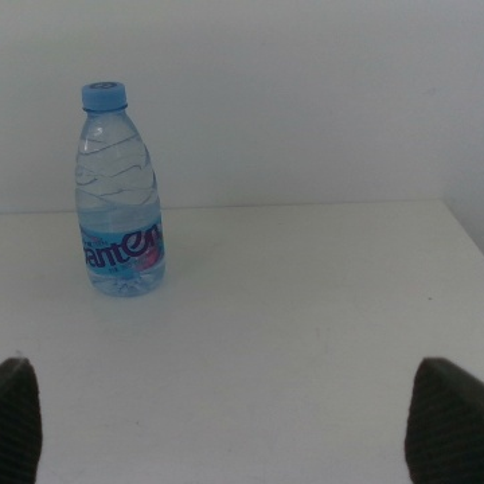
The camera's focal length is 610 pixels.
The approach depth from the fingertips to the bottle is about 34.1 cm.
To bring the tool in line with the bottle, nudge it left.
